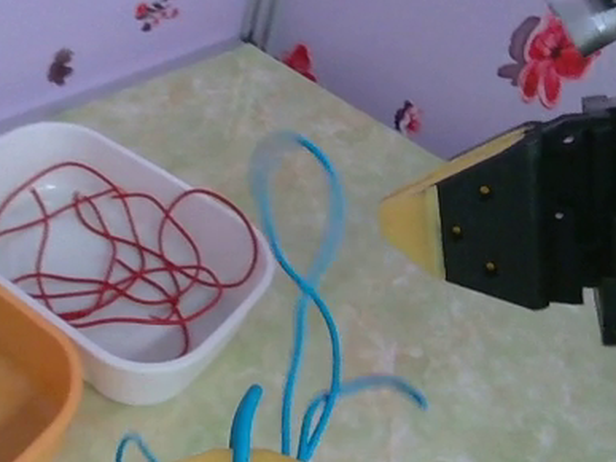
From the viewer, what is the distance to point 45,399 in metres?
0.380

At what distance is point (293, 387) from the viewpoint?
45.3 cm

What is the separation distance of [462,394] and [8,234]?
1.239 ft

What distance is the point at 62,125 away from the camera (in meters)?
0.498

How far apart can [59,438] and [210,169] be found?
33.6 cm

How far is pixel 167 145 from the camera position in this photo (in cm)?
62.1

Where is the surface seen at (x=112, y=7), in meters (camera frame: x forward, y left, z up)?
(0.652, 0.209, 0.239)

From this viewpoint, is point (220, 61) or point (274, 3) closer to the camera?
point (220, 61)

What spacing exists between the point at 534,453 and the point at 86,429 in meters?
0.318

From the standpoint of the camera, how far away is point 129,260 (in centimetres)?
49.3

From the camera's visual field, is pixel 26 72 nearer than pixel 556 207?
No

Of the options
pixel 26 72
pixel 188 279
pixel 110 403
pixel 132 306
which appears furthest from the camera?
pixel 26 72

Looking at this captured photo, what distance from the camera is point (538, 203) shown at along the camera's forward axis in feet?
0.717

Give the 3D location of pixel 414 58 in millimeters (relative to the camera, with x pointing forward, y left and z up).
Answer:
(773, -125, 206)

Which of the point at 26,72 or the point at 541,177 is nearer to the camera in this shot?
the point at 541,177

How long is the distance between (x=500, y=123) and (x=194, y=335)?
462 mm

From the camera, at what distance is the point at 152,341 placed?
0.444 metres

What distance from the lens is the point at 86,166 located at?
0.509m

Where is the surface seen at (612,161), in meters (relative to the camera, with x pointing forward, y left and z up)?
(0.211, -0.095, 0.022)

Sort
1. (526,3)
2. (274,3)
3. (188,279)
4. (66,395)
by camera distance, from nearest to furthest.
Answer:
1. (66,395)
2. (188,279)
3. (526,3)
4. (274,3)

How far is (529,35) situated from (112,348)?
21.06 inches

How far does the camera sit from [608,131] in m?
0.208

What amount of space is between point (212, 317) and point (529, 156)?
1.021 ft
